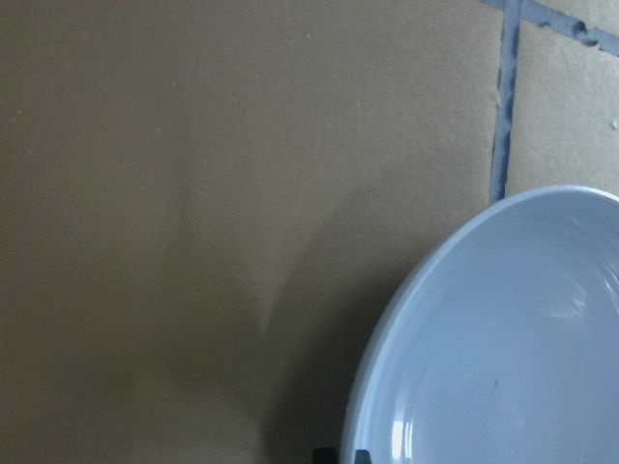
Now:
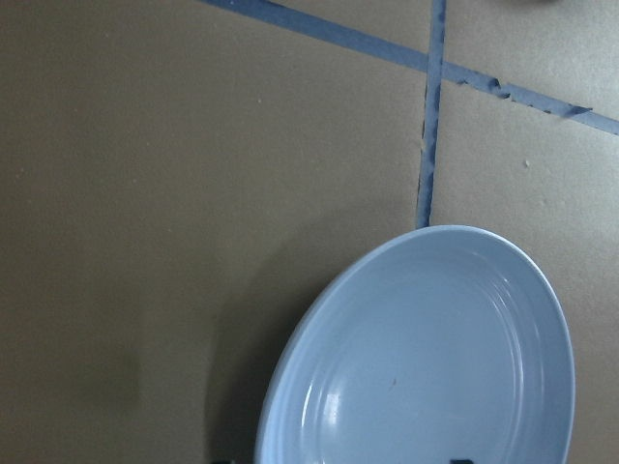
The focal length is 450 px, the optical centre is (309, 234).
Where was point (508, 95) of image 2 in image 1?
[595, 42]
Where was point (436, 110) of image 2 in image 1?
[514, 57]
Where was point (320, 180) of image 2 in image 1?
[380, 136]
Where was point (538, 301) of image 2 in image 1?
out of view
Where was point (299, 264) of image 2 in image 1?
[354, 238]
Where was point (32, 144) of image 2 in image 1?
[31, 79]
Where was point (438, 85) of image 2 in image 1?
[517, 26]
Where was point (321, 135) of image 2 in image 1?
[381, 81]
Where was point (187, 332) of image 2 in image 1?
[222, 317]
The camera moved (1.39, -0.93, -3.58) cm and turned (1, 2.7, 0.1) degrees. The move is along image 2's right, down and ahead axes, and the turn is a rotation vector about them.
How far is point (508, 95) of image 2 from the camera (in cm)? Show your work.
Match in image 1: (595, 42)
Lens distortion: small
Corrected for the turn = (595, 42) rotated by (-1, -2.7, -0.1) degrees = (564, 56)
Parallax in x = 564 - 508 = 56 px
Pixels from centre = 564 - 309 = 255 px
Depth = (focal length * move right - pixels from centre * move ahead) / parallax = (450 * 1.39 - 255 * (-3.58)) / 56 = (625.5 - (-912.9)) / 56 = 1538.4 / 56 = 27.5 cm
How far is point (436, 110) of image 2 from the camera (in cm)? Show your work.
Match in image 1: (514, 57)
Lens distortion: small
Corrected for the turn = (514, 57) rotated by (-1, -2.7, -0.1) degrees = (487, 69)
Parallax in x = 487 - 436 = 51 px
Pixels from centre = 487 - 309 = 178 px
Depth = (focal length * move right - pixels from centre * move ahead) / parallax = (450 * 1.39 - 178 * (-3.58)) / 51 = (625.5 - (-637.24)) / 51 = 1262.74 / 51 = 24.8 cm
